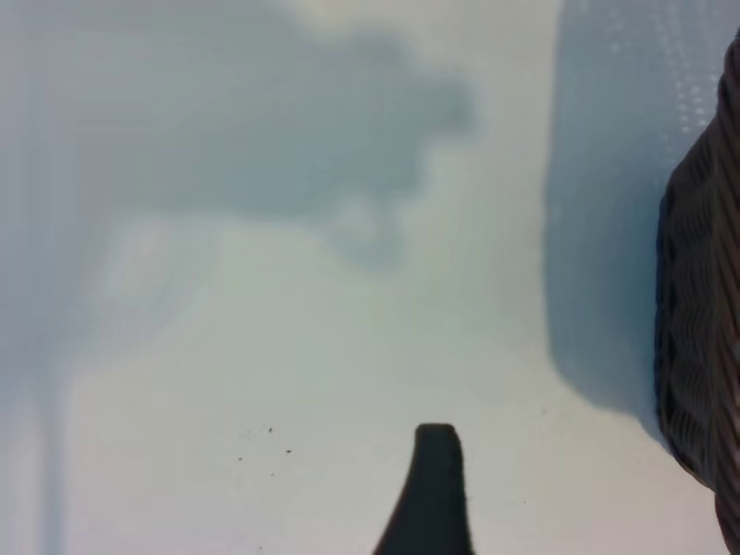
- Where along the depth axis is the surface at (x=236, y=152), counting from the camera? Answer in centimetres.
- 21.4 cm
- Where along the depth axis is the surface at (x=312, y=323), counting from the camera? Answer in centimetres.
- 21.4 cm
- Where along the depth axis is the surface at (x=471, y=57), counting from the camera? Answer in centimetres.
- 21.9 cm
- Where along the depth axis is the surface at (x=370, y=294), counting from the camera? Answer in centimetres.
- 21.5 cm
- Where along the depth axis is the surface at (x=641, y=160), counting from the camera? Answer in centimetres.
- 22.2 cm
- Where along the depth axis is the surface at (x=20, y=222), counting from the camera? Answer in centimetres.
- 20.8 cm
